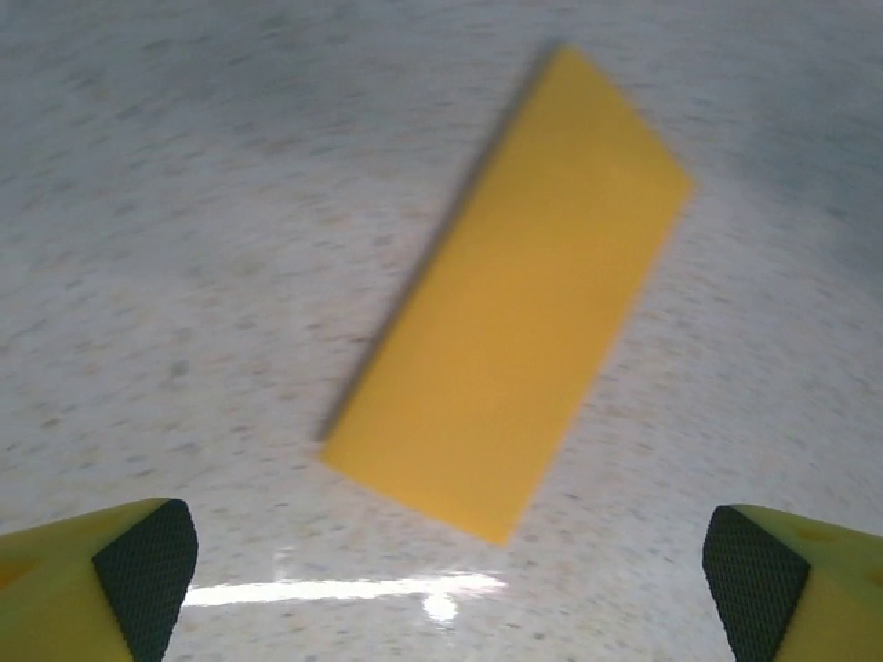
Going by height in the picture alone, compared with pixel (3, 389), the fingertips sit lower.
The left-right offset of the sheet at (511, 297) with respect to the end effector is 25 millimetres right.
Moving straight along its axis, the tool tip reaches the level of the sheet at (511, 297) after 141 millimetres.
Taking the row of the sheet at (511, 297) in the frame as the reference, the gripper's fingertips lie below it.
